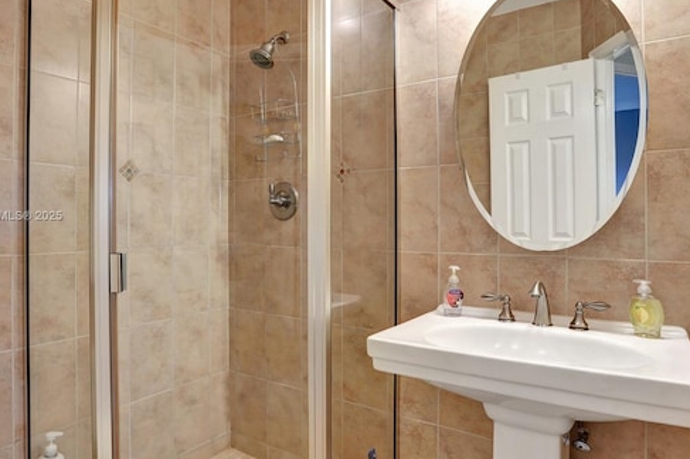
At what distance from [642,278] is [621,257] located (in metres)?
0.08

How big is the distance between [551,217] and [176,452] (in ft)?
4.58

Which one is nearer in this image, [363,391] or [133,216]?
[133,216]

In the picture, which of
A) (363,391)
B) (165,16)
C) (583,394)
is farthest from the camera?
(363,391)

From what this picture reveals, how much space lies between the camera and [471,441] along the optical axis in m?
1.60

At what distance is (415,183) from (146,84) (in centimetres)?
97

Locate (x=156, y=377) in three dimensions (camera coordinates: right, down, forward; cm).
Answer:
(-58, 45, 139)

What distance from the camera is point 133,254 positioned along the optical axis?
132 centimetres

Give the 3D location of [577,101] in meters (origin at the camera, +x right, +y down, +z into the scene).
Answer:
(0.71, -0.40, 1.40)

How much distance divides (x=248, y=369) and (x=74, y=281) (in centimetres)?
59

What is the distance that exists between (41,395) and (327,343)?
957mm

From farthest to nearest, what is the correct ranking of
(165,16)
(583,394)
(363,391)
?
(363,391), (165,16), (583,394)

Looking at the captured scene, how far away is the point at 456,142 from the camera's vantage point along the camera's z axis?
160cm

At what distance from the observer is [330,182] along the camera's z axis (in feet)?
4.57

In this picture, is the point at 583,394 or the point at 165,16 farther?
the point at 165,16

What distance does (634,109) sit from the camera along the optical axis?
1325 millimetres

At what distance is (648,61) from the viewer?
1.32 m

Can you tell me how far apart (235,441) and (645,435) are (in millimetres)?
1208

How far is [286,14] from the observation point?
1344mm

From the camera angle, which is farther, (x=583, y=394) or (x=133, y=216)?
(x=133, y=216)

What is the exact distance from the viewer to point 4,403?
1.44 m

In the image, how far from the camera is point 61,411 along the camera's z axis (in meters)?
1.41

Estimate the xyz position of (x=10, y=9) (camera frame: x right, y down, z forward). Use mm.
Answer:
(-1097, -723, 1436)
